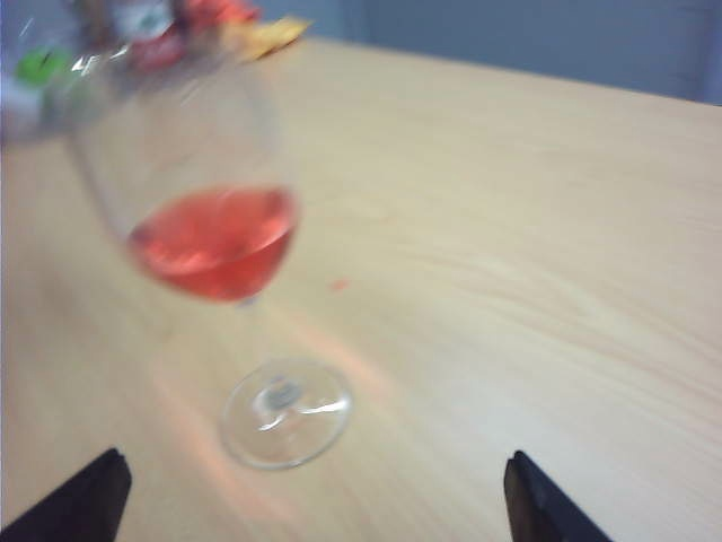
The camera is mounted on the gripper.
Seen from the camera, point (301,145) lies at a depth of 24.0 inches.
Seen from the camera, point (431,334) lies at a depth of 13.3 inches.
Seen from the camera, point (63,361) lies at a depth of 14.1 inches.
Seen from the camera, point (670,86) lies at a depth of 67.8 inches.
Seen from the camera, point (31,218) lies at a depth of 21.2 inches.
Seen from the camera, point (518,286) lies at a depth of 14.5 inches.
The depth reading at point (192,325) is 14.7 inches.
